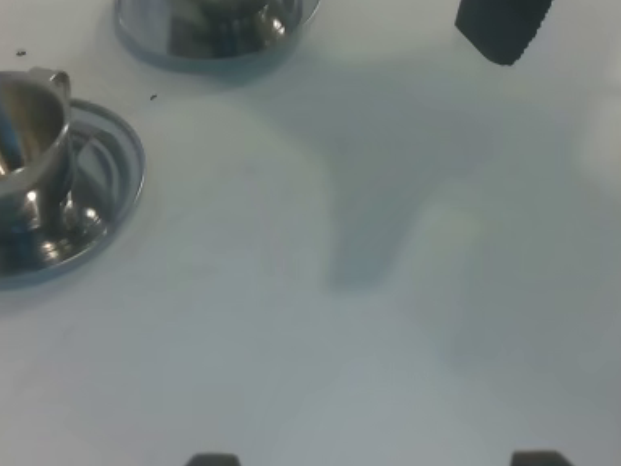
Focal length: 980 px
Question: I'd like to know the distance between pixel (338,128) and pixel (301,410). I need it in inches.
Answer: 5.0

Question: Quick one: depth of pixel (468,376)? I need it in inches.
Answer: 12.6

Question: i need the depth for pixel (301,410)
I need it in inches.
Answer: 12.5

